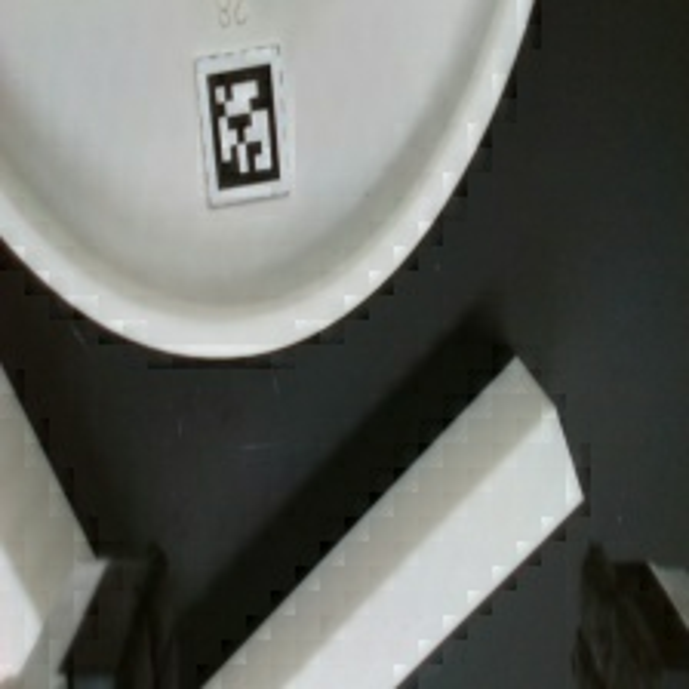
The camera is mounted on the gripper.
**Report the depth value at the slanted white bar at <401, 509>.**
0.166 metres.

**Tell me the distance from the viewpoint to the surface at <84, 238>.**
0.159 metres.

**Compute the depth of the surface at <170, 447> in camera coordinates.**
0.176 metres.

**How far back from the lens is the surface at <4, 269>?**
0.162 metres.

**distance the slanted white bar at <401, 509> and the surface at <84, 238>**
0.116 metres.

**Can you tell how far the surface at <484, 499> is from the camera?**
0.155 metres.

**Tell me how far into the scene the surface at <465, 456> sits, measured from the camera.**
0.162 metres.

